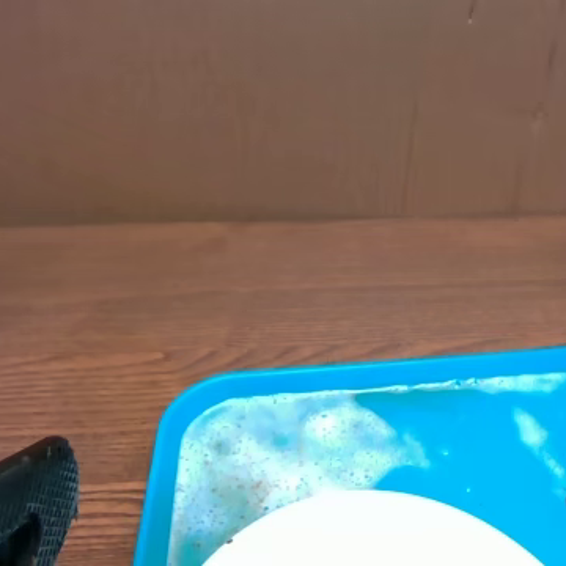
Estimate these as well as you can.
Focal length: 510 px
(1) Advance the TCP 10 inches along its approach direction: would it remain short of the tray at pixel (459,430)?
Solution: No
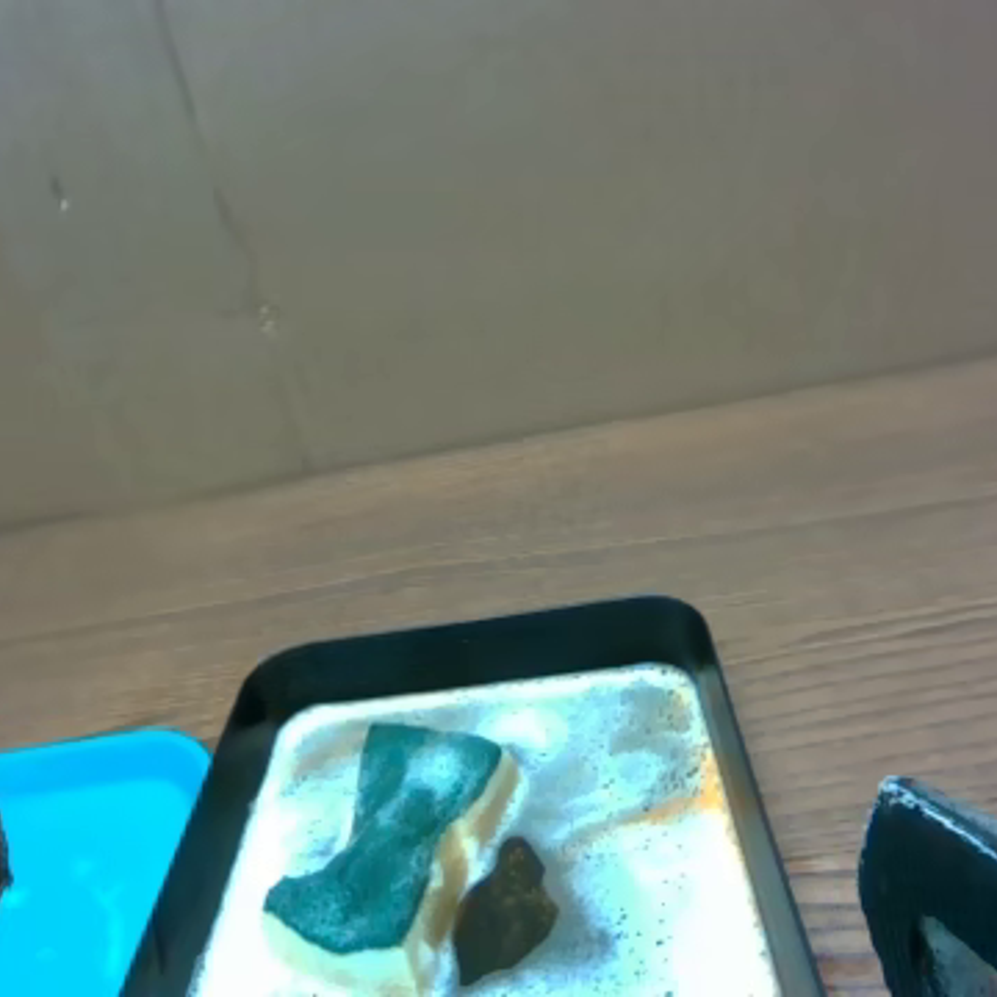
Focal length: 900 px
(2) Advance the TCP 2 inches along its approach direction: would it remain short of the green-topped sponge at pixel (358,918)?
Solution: Yes
